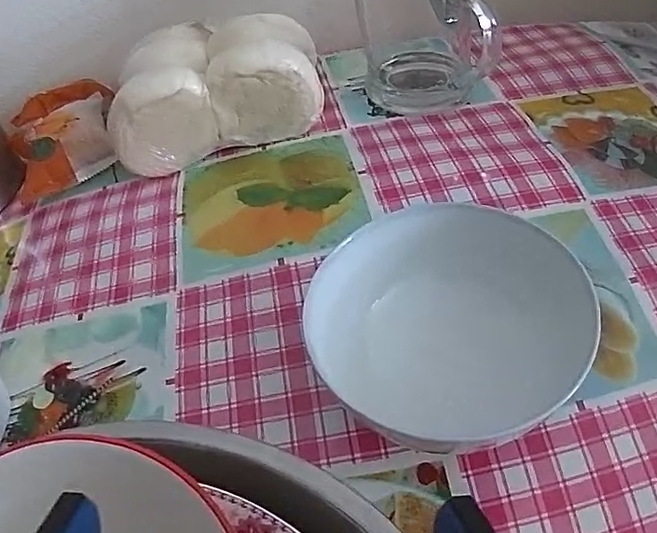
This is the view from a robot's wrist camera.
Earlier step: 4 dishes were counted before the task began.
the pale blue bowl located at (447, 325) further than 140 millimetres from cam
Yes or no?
Yes
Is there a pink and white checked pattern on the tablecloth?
Yes, there is.
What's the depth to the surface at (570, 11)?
Approximately 525 millimetres
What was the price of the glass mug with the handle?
The photo cannot show that.
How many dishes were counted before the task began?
4 dishes
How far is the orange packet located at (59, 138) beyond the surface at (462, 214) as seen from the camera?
Approximately 143 millimetres
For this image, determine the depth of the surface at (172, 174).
Approximately 398 millimetres
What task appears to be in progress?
The gripper appears to be handling or sorting dishes on a table.
